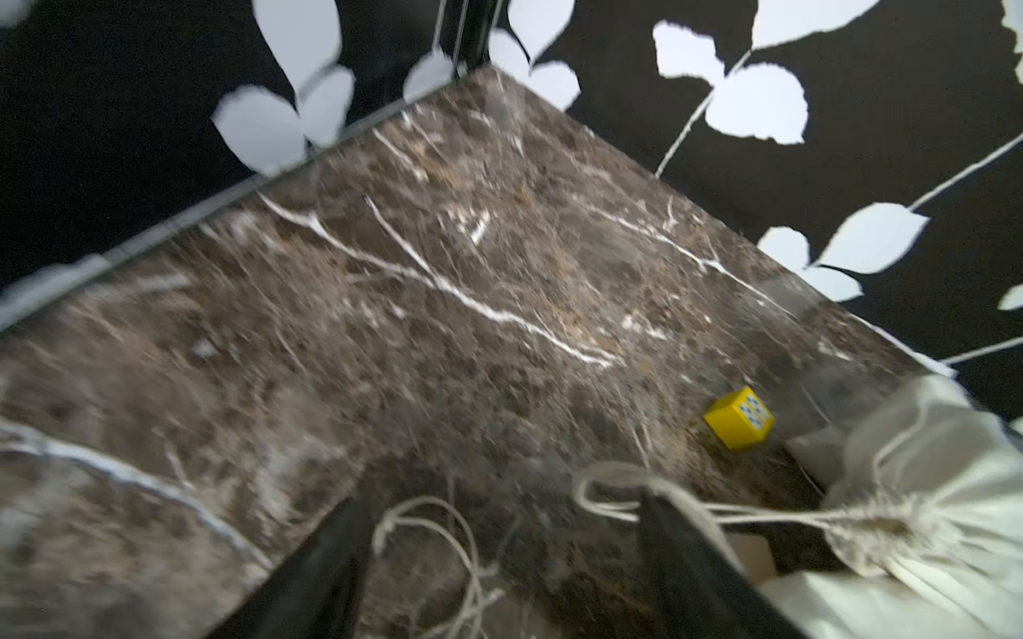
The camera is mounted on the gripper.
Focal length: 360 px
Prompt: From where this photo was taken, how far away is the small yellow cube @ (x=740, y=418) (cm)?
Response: Approx. 26.0 cm

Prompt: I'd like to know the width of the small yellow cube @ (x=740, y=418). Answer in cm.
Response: Approx. 3.9 cm

